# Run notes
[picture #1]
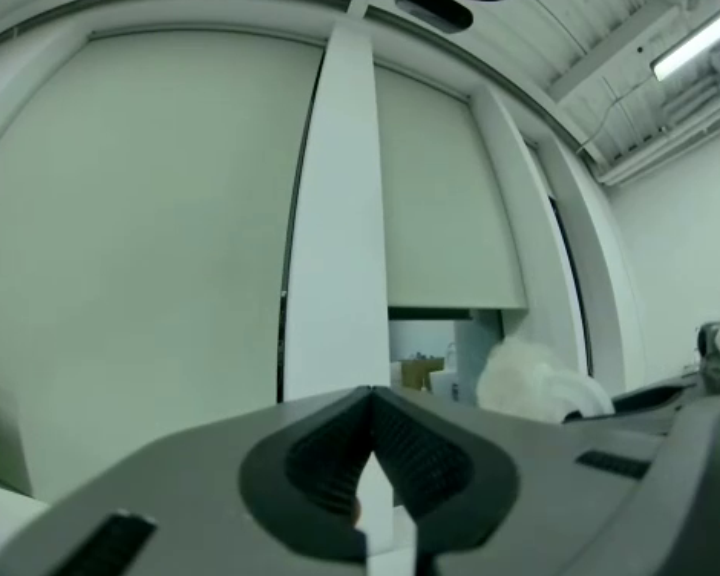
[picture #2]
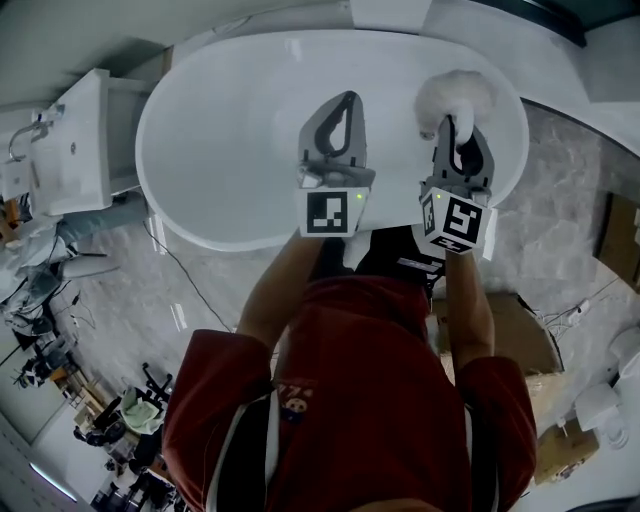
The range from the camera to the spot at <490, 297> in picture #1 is 32.9 inches.
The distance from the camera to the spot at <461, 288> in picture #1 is 31.1 inches.
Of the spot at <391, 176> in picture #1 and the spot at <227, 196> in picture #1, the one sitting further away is the spot at <391, 176> in picture #1.
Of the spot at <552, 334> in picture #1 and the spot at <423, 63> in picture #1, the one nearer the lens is the spot at <552, 334> in picture #1.
